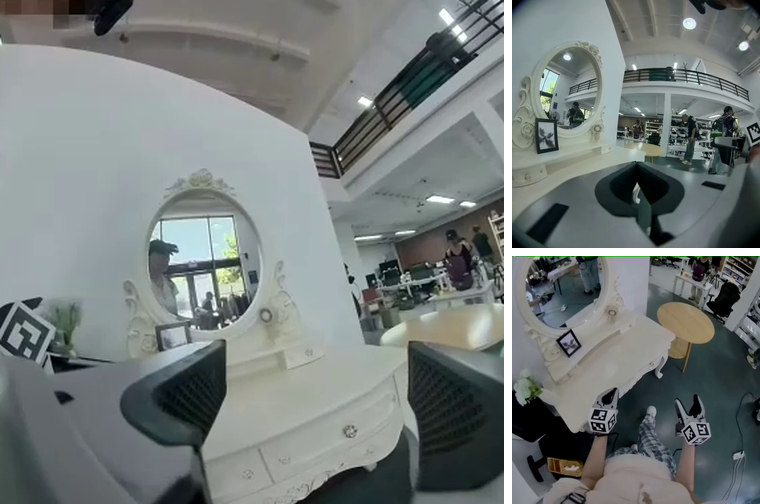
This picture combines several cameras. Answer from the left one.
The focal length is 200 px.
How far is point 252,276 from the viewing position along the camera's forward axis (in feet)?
2.898

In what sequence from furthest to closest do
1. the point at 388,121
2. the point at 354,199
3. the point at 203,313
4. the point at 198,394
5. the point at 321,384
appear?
the point at 354,199
the point at 388,121
the point at 203,313
the point at 321,384
the point at 198,394

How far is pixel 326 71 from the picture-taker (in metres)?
3.055

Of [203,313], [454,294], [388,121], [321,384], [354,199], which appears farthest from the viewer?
[354,199]

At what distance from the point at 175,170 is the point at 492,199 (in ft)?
22.070

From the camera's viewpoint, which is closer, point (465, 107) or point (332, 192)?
point (465, 107)

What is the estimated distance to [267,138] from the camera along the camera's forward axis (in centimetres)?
111.9

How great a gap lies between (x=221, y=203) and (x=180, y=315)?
0.511 m

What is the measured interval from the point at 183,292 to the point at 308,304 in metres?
0.535

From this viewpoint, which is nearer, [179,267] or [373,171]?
[179,267]

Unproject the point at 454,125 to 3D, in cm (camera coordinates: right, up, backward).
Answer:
(222.4, 154.8, -129.6)

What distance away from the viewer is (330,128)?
389.5 cm

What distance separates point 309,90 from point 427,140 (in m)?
3.091

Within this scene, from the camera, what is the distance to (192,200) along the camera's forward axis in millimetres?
908

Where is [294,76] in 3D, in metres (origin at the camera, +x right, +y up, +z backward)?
(0.722, 4.110, -3.716)

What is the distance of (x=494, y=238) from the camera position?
2.709m

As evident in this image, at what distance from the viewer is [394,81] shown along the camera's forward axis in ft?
6.799

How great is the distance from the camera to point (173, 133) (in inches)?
37.18

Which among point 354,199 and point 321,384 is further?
point 354,199

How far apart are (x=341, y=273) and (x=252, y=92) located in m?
4.891

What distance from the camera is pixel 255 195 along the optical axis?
968 millimetres

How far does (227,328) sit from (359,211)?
406.4cm

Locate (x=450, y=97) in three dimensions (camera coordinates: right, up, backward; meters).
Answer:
(2.128, 1.876, -1.193)
